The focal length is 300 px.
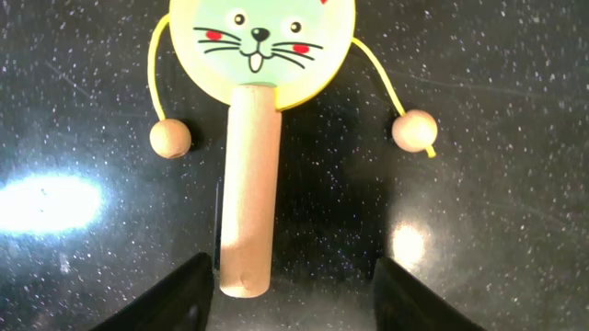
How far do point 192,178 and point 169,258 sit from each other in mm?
29

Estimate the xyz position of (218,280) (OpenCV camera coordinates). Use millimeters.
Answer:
(-24, 37, 99)

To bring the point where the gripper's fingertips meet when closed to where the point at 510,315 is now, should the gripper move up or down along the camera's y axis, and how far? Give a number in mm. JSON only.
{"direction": "down", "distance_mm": 18}

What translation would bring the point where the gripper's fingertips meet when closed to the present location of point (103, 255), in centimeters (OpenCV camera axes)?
(-6.4, -0.1, 0.2)

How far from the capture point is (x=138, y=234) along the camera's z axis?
99 millimetres

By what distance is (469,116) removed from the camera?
0.291ft

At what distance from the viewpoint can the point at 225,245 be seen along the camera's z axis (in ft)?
0.275

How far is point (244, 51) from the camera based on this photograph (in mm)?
81

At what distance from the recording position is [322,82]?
3.25 inches

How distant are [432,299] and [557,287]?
0.196 ft

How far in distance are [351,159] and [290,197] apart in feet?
0.073

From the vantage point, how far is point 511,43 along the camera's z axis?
3.35 inches

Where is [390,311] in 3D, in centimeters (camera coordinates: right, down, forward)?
(2.6, 3.8, 8.1)

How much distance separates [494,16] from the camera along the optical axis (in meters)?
0.084

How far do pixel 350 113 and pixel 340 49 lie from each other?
19 mm

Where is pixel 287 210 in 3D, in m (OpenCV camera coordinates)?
(-0.002, 0.013, 0.096)

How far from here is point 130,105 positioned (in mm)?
93

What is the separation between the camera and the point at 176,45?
3.24 inches

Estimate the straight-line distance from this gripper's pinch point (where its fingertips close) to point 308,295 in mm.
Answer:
13

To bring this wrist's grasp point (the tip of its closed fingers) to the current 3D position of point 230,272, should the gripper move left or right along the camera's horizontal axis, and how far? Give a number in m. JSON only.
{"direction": "left", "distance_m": 0.017}

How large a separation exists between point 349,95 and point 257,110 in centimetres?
2.8

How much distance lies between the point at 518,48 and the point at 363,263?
78 mm
